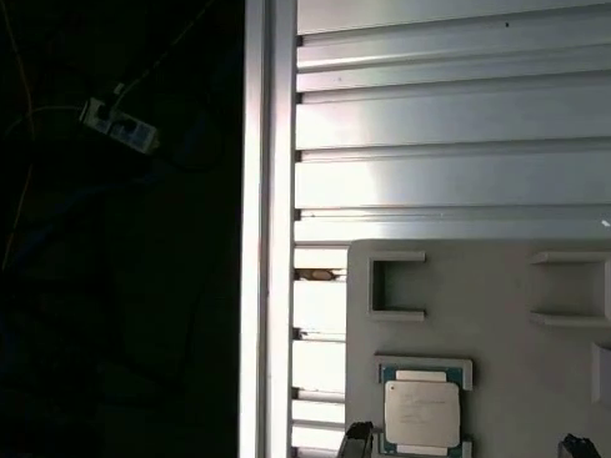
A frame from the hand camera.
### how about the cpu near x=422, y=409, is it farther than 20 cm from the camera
Yes.

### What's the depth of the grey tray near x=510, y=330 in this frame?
That's 28.9 cm.

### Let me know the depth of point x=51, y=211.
Its depth is about 130.9 cm.

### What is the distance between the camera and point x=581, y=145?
Point x=581, y=145 sits about 29.9 cm away.

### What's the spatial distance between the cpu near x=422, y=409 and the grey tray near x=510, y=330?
Roughly 6.9 cm in a straight line.

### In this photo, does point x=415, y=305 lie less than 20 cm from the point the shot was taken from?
No.

